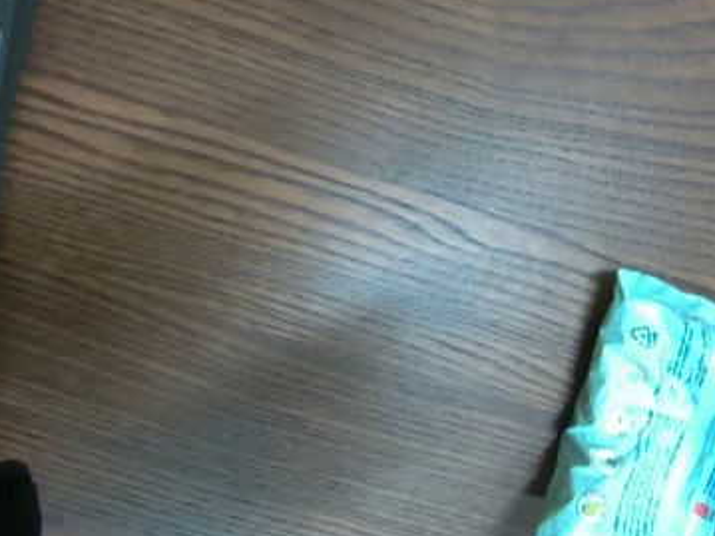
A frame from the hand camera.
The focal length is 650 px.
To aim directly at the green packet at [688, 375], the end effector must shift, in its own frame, down.
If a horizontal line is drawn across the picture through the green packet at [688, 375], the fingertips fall below it.
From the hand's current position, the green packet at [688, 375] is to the right.
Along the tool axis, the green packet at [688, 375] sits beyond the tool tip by 14 cm.
